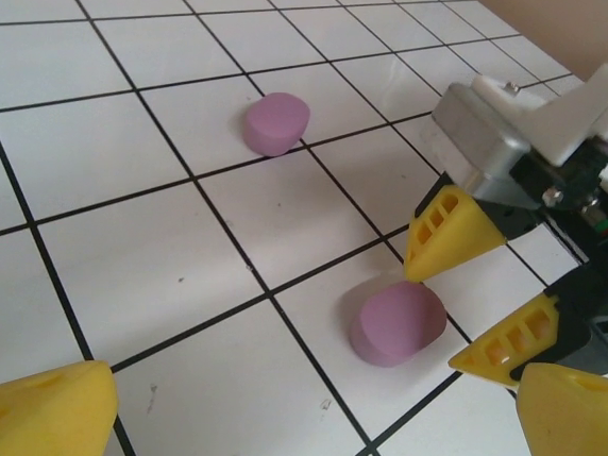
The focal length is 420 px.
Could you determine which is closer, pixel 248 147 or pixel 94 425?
pixel 94 425

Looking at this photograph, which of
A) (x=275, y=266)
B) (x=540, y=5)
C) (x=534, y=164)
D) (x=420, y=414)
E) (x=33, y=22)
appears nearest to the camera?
(x=534, y=164)

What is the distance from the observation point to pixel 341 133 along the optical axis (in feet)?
1.209

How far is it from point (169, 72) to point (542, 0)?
61.8 centimetres

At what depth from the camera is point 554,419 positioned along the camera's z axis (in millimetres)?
74

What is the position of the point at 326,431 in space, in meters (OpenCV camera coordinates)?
(0.012, 0.105, 0.215)

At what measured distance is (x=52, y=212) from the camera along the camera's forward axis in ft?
0.815

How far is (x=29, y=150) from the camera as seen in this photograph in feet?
0.886

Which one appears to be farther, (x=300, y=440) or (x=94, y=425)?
(x=300, y=440)

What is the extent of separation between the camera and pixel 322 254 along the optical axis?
0.926 feet

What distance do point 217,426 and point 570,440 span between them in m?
0.170

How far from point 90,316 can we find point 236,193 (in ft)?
0.397

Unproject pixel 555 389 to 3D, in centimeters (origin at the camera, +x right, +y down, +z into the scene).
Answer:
(4.6, 2.9, 7.5)

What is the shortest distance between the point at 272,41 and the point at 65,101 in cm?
21.2

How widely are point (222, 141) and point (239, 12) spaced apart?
20.6 cm

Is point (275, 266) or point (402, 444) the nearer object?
point (402, 444)

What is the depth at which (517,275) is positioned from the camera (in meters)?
0.320

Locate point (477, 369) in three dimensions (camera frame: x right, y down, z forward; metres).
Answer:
(0.081, 0.065, 0.192)

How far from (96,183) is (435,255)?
0.700 ft

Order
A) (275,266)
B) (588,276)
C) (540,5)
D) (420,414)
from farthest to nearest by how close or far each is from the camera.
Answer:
1. (540,5)
2. (275,266)
3. (420,414)
4. (588,276)

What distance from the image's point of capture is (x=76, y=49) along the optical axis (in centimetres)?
34.0

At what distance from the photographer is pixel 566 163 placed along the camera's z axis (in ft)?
0.433

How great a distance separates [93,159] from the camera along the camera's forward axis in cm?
27.9
